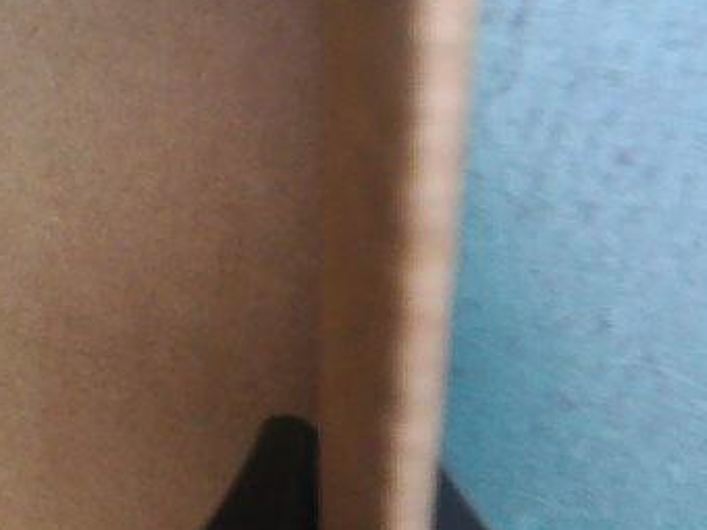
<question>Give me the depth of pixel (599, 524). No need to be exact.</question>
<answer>0.25 m.</answer>
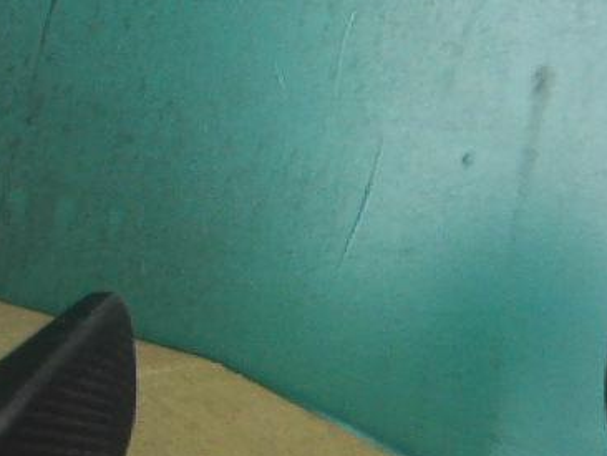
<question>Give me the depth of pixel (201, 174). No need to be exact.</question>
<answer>0.31 m.</answer>
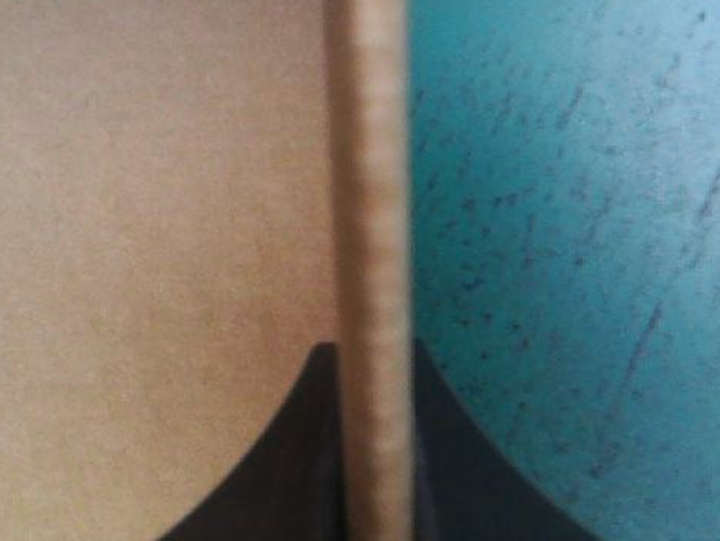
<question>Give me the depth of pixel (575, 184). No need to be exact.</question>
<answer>0.24 m.</answer>
